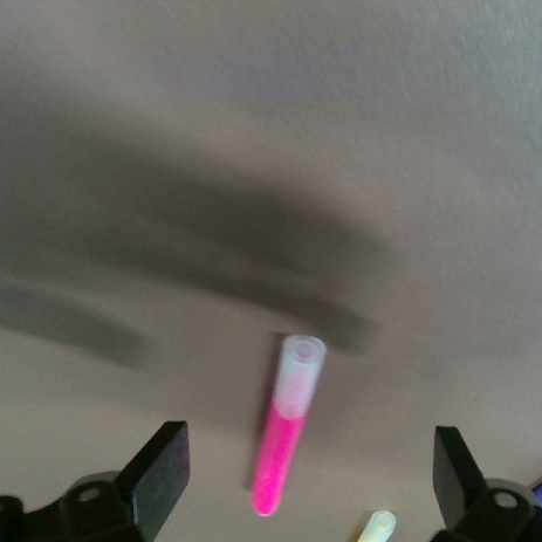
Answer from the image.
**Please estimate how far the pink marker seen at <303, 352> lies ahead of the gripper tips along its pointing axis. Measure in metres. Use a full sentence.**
The forward distance from the fingertips along the approach axis to the pink marker seen at <303, 352> is 0.007 metres.

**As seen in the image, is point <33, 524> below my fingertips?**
Yes.

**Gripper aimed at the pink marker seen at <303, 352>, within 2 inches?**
yes

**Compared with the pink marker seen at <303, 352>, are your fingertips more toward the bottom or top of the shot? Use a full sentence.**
The fingertips are nearer the bottom of the shot than the pink marker seen at <303, 352>.

